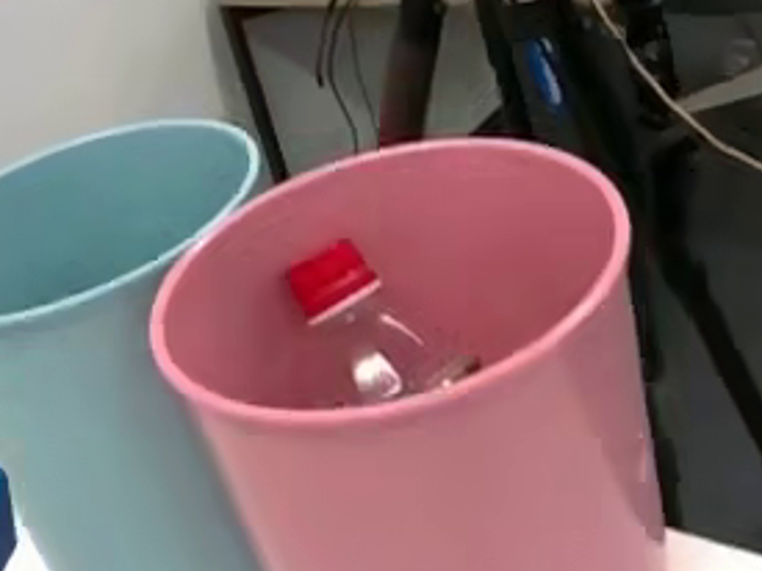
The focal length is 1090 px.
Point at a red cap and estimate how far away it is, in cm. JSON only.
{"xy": [339, 273], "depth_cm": 42.3}
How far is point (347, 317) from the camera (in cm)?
45.5
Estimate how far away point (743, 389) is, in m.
1.335
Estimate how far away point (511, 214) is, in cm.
42.8
